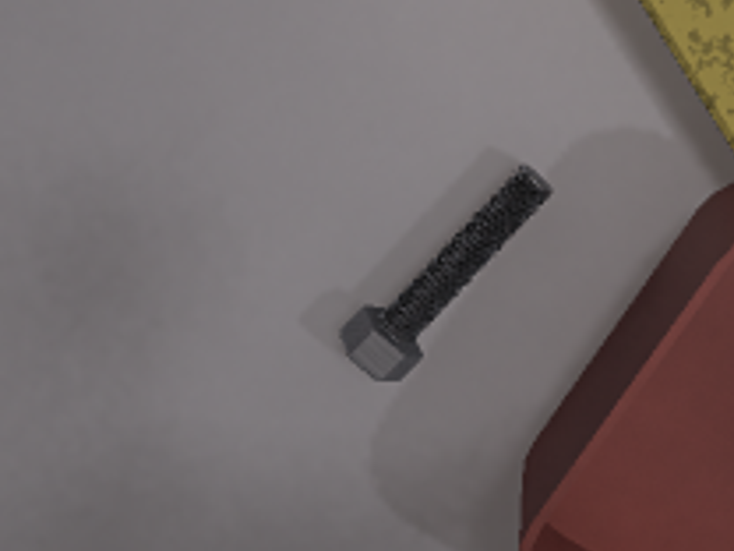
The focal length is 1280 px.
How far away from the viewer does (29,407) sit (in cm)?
38.7

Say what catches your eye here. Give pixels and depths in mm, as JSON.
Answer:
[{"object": "bolt", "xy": [442, 280], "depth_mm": 345}]

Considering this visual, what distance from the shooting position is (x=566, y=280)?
35.5cm

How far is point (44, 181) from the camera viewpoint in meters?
0.367

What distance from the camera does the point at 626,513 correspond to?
0.370 m

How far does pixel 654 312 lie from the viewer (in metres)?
0.326
